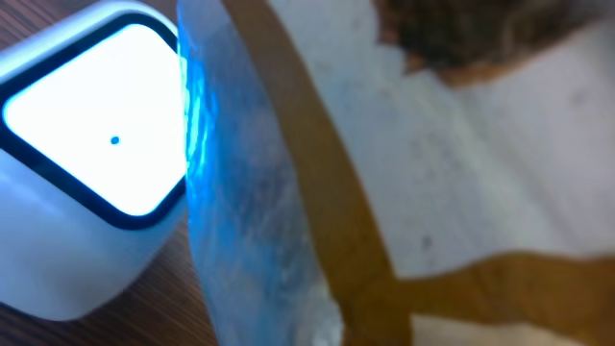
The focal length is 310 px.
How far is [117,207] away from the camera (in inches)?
4.86

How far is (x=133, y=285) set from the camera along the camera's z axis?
17.8 centimetres

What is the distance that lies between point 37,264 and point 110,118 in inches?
2.41

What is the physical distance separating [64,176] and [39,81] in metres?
0.036

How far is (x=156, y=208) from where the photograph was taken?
13.3cm

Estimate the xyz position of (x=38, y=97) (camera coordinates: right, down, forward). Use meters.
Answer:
(-0.097, -0.027, 0.113)

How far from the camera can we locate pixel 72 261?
118 millimetres

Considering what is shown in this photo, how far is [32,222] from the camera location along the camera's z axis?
0.109 metres

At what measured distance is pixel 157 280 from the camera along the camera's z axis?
0.189 meters

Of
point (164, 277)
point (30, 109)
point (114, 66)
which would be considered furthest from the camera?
point (164, 277)

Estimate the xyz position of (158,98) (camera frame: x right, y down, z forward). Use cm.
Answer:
(-6.8, -3.4, 14.3)

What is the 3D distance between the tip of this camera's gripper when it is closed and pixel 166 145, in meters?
0.091

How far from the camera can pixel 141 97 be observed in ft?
0.455

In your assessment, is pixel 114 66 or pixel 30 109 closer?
pixel 30 109

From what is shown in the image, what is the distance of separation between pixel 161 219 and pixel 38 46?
0.260 feet

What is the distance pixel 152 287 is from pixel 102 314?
2.9cm

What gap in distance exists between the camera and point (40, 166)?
10.9 centimetres

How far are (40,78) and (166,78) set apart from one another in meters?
0.048

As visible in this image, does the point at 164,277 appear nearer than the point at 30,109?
No

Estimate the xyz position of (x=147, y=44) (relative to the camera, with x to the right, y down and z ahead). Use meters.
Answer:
(-0.074, -0.059, 0.145)

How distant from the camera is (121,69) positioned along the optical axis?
0.134 metres

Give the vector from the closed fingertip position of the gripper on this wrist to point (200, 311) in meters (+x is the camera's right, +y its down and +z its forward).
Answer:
(-0.068, 0.057, 0.108)

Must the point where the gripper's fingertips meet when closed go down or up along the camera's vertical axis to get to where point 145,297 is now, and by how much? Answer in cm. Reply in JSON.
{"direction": "down", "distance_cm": 3.9}

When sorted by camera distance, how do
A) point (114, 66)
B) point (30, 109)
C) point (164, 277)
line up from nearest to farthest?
point (30, 109), point (114, 66), point (164, 277)

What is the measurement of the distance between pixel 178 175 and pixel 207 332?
11.8cm

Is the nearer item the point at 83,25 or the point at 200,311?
the point at 83,25
